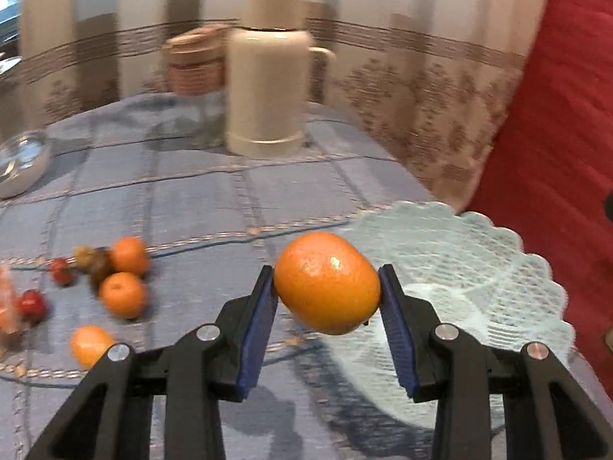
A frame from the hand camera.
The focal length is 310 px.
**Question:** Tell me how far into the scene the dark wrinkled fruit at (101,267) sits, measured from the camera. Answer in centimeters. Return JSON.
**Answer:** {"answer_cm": 21}

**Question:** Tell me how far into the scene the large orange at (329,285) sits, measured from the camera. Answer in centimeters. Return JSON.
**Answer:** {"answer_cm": 10}

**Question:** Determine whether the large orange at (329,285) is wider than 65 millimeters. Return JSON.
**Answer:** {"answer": false}

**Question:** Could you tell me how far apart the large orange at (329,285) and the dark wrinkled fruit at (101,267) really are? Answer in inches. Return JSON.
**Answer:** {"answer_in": 9}

